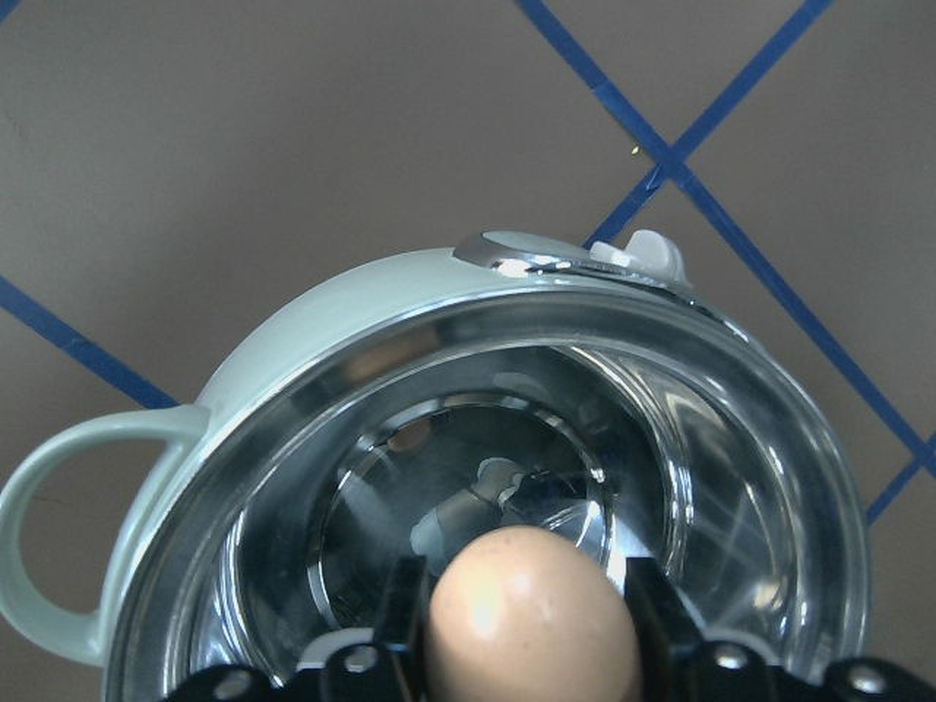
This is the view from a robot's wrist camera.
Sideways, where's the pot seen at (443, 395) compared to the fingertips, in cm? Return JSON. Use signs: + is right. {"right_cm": -2.4}
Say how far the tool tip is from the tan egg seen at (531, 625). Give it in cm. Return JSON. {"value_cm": 3.5}
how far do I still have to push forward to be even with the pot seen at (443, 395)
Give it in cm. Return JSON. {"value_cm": 11.3}
